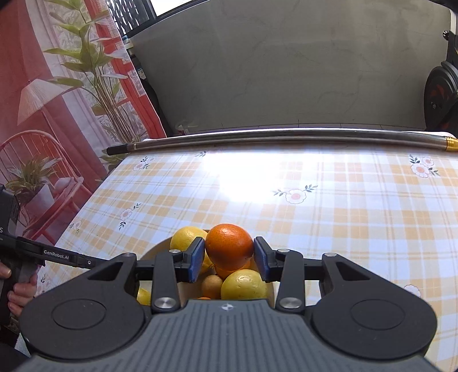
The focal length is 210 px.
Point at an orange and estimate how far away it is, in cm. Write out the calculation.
Pixel: (228, 243)
Edge pixels: (213, 227), (244, 264)
Span in pixels = sqrt((244 - 213)**2 + (264 - 227)**2) = 48 px
Physical span ~ 3.2 cm
Depth = focal length * physical span / span in pixels = 210 * 3.2 / 48 = 14.0 cm
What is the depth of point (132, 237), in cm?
34.7
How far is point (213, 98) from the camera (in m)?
1.492
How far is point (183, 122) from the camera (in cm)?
173.2
